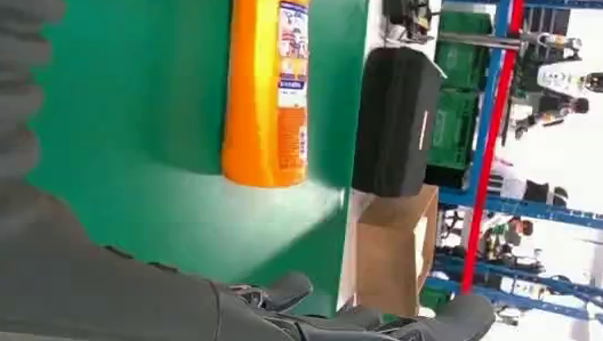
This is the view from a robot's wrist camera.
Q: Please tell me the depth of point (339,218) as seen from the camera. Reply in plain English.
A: It's about 0.822 metres away.
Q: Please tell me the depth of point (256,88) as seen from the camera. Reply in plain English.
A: It's about 0.457 metres away.
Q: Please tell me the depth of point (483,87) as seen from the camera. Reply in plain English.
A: It's about 2.180 metres away.
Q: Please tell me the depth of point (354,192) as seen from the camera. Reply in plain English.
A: It's about 0.873 metres away.
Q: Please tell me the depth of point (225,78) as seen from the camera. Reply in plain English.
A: It's about 0.477 metres away.
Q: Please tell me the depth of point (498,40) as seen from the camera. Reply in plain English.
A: It's about 1.958 metres away.
